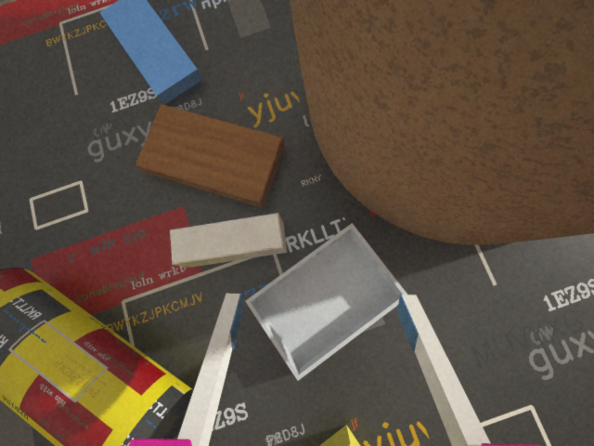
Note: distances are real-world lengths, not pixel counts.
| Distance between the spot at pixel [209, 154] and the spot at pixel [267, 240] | 7.2 cm |
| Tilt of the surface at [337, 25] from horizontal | 87° |
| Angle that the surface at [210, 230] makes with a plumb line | 90° |
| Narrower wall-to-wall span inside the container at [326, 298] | 4.8 cm |
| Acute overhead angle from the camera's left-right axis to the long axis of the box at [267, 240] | 8° |
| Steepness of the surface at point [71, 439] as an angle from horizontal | 18° |
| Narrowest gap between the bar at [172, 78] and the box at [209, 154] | 1.0 cm |
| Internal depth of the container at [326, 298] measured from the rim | 1.6 cm |
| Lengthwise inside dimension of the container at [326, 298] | 7.3 cm |
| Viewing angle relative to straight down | 12° |
